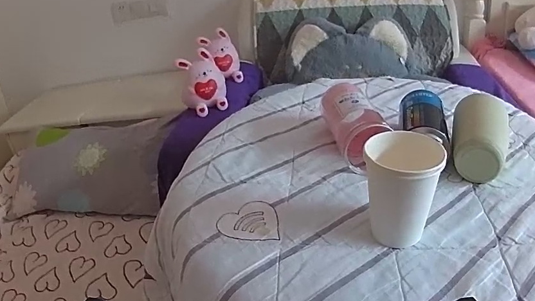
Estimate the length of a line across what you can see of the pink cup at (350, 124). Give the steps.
Physical size ~ 6.0 cm
Endpoints: (333, 138), (372, 108)
Apparent size = sqrt((372 - 333)**2 + (138 - 108)**2) = 49 px
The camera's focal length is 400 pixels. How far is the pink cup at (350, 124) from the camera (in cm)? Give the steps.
Distance from the camera = focal length * physical size / apparent size = 400 * 6.0 / 49 = 49.0 cm
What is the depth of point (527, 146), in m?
0.48
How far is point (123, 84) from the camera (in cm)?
154.2
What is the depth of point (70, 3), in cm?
142.8
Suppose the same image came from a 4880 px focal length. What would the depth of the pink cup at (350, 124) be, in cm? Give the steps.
Distance from the camera = focal length * physical size / apparent size = 4880 * 6.0 / 49 = 597.6 cm
